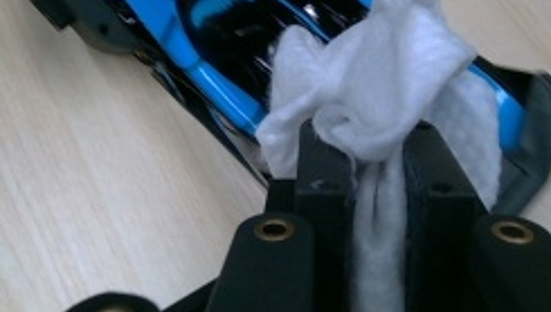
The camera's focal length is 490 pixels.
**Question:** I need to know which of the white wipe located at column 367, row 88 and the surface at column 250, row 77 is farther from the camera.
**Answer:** surface at column 250, row 77

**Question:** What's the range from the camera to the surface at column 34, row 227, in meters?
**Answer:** 0.145

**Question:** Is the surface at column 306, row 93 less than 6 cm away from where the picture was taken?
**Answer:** nope

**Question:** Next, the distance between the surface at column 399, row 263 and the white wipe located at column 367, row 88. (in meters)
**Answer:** 0.031

